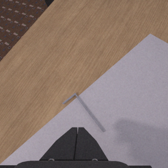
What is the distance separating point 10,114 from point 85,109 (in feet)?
0.51

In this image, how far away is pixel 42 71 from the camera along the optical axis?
0.27 metres

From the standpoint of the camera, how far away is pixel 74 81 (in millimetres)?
244

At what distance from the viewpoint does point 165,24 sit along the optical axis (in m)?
0.24

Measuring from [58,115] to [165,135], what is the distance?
17.0 cm

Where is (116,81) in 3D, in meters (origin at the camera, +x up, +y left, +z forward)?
(0.004, -0.059, 0.221)

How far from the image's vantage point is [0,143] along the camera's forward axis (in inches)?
9.03

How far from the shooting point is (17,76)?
284mm

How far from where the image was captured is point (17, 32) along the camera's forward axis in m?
1.93

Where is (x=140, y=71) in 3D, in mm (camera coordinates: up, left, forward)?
(23, -102, 218)

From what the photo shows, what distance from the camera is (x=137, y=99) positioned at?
201 mm

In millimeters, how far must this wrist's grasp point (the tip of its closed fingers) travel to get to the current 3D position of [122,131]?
77

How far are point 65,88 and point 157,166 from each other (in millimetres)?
186

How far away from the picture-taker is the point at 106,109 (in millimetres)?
206

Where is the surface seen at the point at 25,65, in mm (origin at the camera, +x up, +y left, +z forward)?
(42, 137, 292)

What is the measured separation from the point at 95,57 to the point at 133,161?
7.48 inches

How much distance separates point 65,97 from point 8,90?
0.447ft

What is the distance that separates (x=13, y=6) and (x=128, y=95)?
2.85 meters

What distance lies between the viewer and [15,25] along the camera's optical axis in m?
2.01
